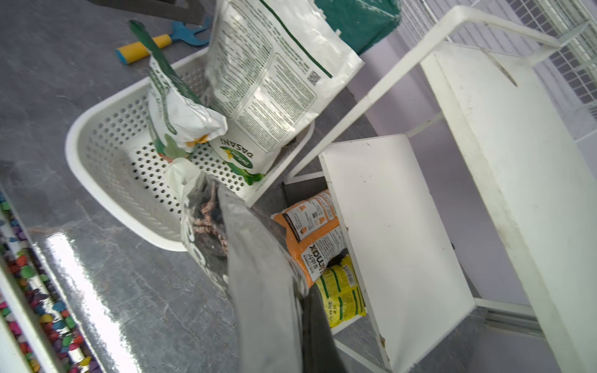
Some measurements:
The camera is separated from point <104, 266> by 306 mm.
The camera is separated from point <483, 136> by 144 mm.
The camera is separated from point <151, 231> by 268 mm.
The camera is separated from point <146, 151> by 365 mm.
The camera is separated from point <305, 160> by 343 mm.
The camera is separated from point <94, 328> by 285 mm.
